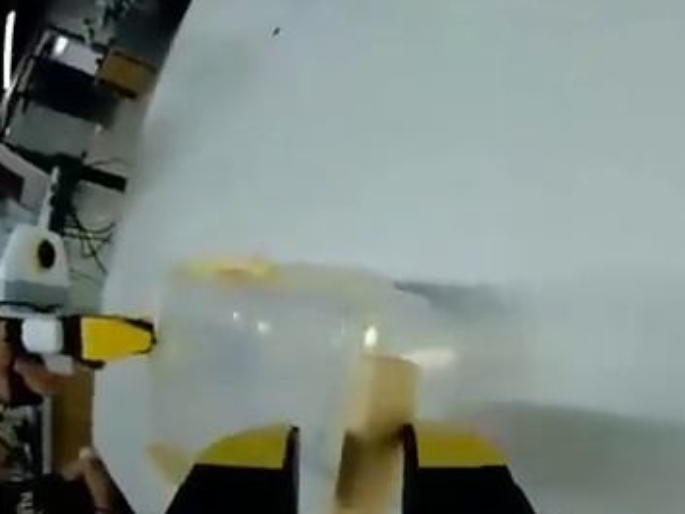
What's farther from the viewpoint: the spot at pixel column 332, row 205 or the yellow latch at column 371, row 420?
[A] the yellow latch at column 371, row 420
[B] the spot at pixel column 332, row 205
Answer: B
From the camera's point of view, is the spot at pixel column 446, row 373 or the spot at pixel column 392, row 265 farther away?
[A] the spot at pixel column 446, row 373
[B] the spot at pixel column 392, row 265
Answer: B
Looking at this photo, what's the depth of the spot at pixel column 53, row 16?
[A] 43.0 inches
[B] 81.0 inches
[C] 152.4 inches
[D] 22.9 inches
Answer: C
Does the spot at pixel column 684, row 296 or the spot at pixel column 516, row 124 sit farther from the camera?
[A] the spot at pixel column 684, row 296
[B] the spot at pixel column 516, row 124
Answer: B
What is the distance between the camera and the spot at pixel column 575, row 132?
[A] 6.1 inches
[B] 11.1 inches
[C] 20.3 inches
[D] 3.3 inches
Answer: A
